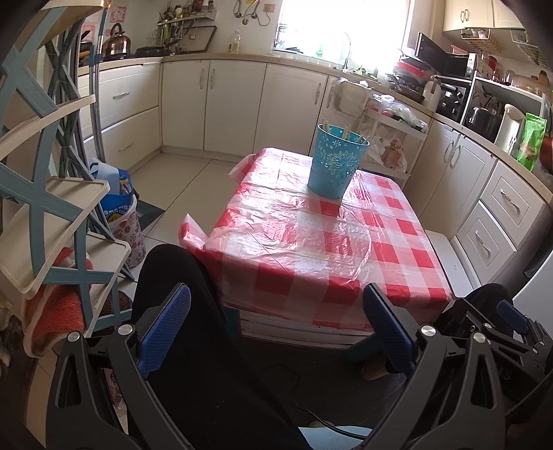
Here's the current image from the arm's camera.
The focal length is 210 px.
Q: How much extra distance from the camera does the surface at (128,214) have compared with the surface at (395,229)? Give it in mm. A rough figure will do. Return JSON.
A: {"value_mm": 125}
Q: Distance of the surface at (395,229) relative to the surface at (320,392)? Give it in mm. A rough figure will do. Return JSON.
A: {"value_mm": 539}
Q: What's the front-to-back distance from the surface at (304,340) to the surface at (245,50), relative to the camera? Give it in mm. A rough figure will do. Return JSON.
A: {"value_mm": 682}
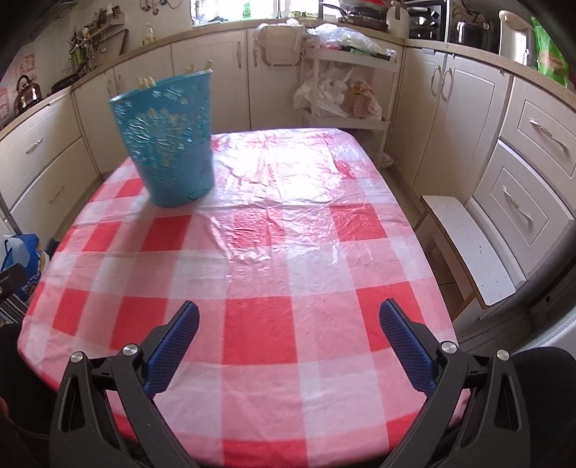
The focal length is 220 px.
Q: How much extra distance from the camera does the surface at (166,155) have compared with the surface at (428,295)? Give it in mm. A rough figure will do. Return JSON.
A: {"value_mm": 34}
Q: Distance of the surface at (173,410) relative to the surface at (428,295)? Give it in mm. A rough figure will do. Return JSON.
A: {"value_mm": 235}
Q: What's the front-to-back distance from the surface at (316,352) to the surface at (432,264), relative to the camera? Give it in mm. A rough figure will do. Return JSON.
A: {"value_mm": 591}
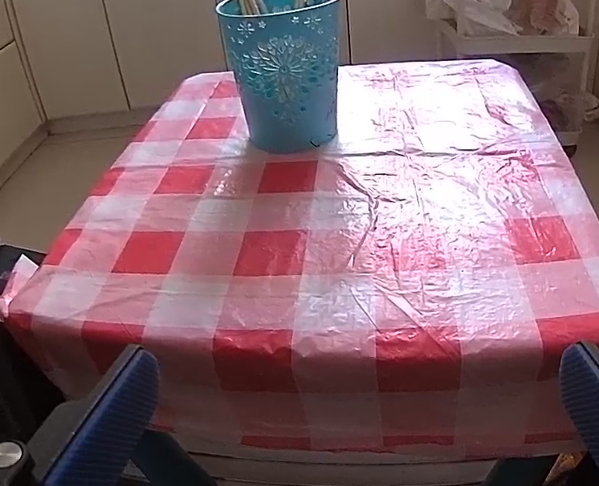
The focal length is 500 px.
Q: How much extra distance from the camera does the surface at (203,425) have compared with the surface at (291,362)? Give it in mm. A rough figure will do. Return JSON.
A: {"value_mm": 57}
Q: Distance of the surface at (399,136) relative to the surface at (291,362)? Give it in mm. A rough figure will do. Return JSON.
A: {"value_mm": 306}
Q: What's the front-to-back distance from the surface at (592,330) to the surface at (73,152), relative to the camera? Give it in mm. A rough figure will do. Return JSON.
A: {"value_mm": 1258}
